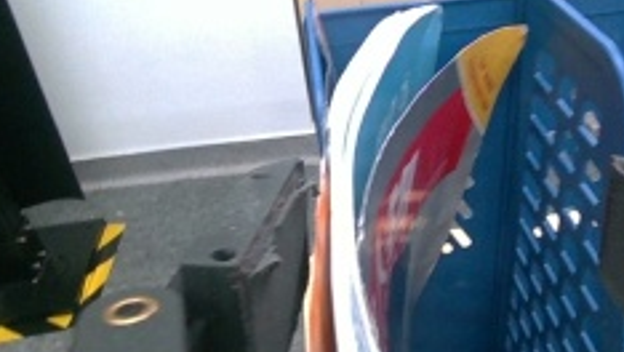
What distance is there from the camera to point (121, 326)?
2.63 inches

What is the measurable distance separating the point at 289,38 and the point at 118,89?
1.519 ft

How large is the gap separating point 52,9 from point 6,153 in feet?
1.164

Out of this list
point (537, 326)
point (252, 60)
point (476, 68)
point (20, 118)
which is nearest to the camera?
point (476, 68)

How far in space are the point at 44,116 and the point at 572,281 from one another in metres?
1.337

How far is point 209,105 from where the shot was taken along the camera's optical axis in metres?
1.617

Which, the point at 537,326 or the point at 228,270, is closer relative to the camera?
the point at 228,270

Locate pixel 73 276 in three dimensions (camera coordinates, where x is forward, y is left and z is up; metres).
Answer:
(1.426, 0.542, -0.230)

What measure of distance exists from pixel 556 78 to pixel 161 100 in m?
1.502

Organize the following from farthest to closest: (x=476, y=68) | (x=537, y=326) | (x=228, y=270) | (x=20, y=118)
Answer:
(x=20, y=118) → (x=537, y=326) → (x=476, y=68) → (x=228, y=270)

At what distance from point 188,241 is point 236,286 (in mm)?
1447

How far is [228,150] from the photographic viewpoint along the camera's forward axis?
5.518 feet

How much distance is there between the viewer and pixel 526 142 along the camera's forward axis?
23.2 centimetres

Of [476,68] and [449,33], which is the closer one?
[476,68]

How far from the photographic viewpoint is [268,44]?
1.521 meters

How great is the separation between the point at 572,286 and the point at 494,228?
0.074m

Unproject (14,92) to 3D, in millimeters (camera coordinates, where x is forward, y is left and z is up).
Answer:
(1301, 612, 176)

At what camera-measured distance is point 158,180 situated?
1.705 meters

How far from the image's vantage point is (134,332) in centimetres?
6.6

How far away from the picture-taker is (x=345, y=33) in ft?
0.713

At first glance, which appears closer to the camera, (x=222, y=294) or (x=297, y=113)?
(x=222, y=294)

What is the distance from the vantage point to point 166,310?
68 millimetres

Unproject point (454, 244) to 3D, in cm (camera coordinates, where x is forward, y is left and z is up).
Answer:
(28.7, -7.2, -3.5)
